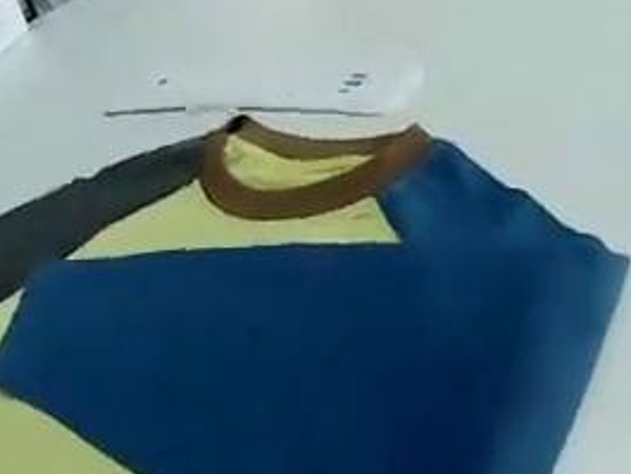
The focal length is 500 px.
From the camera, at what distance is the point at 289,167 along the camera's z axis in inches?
10.73

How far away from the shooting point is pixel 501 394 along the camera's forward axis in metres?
0.148

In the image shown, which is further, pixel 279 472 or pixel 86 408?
pixel 86 408

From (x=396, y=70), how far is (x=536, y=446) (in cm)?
26.4

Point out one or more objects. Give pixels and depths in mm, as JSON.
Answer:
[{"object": "blue sleeve", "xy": [320, 382], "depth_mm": 177}, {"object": "brown collar", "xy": [313, 170], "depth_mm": 265}, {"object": "thin white strip", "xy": [272, 91], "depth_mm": 353}]

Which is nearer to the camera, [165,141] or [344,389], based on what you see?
[344,389]

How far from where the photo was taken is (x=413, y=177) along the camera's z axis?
0.778 ft

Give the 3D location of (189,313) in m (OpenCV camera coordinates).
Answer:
(-0.058, 0.032, 0.222)

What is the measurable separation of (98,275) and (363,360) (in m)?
0.168

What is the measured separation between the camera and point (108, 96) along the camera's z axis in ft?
1.556

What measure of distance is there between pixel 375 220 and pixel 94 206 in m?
0.206

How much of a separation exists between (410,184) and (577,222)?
7.9 centimetres

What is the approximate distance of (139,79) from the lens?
47.2cm

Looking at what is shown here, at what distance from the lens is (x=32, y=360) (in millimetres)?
240

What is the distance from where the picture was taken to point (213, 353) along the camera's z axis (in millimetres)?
202

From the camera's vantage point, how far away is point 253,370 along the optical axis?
0.189 metres

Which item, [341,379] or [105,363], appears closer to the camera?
[341,379]

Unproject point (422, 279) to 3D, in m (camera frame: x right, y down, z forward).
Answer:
(0.042, 0.017, 0.194)
